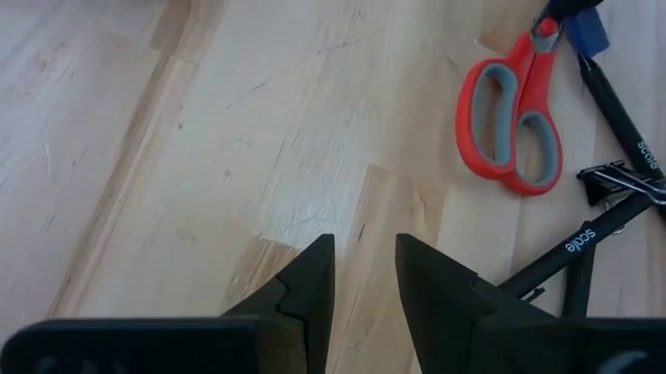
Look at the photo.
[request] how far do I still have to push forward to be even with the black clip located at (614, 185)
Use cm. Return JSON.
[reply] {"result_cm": 7.6}
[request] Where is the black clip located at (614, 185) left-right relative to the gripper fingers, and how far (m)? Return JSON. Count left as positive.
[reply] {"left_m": -0.142}
